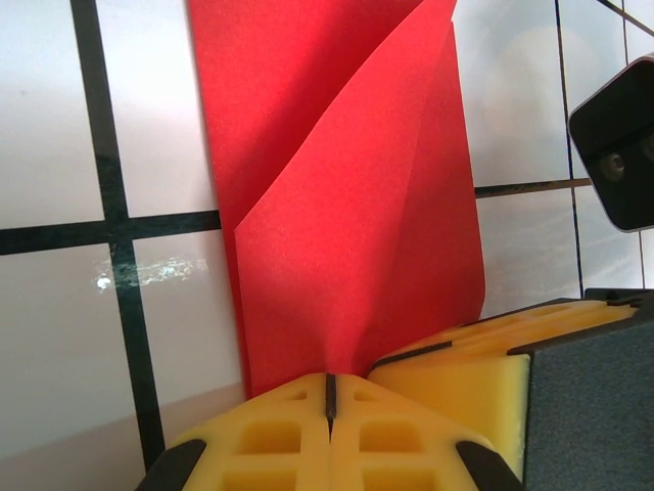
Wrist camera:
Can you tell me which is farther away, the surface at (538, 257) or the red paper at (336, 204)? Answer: Looks like the surface at (538, 257).
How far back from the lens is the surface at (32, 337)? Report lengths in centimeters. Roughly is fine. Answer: Looks like 6 centimeters.
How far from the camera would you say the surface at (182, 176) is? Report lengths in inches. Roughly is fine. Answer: Somewhere near 3 inches.
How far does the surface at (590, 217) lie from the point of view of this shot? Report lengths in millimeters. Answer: 206 millimeters or so.
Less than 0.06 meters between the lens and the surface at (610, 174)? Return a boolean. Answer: false
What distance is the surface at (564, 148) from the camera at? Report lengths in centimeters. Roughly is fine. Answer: Roughly 19 centimeters from the viewpoint.
